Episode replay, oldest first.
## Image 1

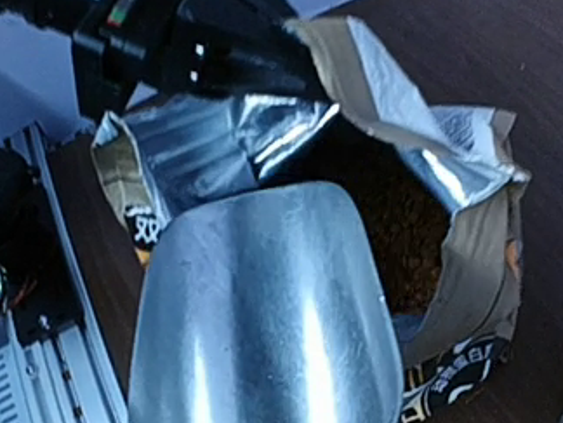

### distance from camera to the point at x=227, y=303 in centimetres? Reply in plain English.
Estimated at 13.1 cm.

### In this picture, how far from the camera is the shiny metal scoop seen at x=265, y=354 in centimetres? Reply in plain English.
Maybe 11.9 cm.

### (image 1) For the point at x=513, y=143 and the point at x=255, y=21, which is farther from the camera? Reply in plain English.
The point at x=513, y=143.

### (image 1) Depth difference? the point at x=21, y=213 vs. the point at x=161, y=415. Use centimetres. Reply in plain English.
Depth difference is 40.0 cm.

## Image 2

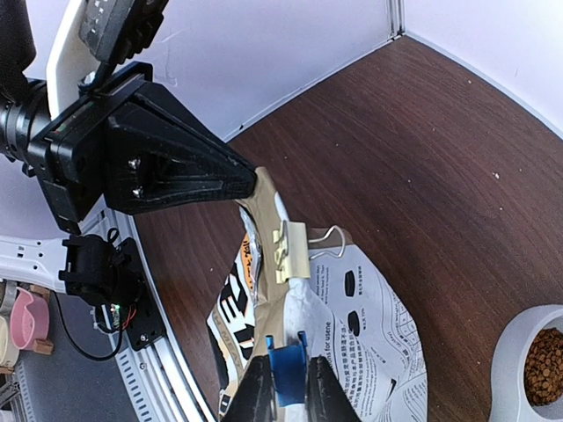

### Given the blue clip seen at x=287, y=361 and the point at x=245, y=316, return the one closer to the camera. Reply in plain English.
The blue clip seen at x=287, y=361 is nearer.

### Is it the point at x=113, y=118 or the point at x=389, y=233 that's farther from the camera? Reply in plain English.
It's the point at x=389, y=233.

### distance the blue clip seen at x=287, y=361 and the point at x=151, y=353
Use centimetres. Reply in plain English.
~39.5 cm

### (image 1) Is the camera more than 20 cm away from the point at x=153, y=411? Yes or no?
no

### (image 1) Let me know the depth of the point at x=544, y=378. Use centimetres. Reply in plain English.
About 40.7 cm.

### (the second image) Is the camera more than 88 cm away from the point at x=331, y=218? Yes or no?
no

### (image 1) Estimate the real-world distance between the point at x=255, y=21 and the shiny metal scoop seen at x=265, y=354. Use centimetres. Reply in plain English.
Estimated: 14.3 cm.

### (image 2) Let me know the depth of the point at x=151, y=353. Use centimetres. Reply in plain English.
Estimated at 38.6 cm.

